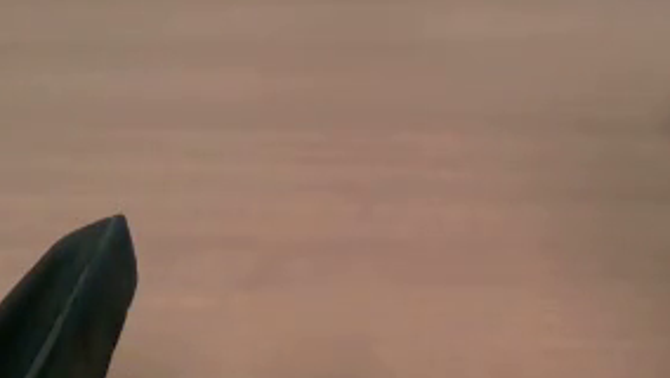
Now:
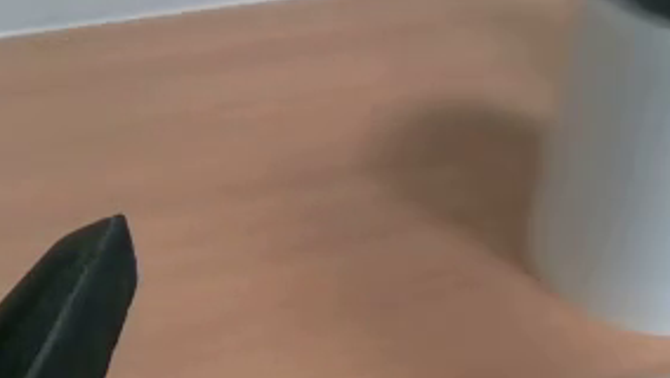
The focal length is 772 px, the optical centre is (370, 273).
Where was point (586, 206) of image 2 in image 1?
out of view
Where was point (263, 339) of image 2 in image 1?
[517, 272]
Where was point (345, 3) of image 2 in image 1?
out of view
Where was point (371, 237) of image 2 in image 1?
[662, 198]
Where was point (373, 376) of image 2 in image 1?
[633, 344]
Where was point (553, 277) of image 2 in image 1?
out of view
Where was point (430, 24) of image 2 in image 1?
out of view
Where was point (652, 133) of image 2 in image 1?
out of view
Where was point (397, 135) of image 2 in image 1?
out of view
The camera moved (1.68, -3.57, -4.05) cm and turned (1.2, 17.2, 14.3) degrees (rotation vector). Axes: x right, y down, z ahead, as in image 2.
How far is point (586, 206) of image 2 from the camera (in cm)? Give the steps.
In image 1: out of view, so can't triangulate
Depth ≈ 45.9 cm
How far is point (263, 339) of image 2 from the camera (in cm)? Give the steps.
In image 1: (517, 272)
Lens distortion: small
With the camera's turn undone = (517, 272) rotated by (-1.2, -17.2, -14.3) degrees = (283, 281)
Parallax in y = 281 - 339 = -58 px
Pixels from centre = 281 - 273 = 8 px
Depth = (focal length × move down - pixels from centre × move ahead) / parallax = (772 × (-3.57) - 8 × (-4.05)) / (-58) = (-2756.04 - (-32.4)) / (-58) = -2723.64 / (-58) = 47.0 cm
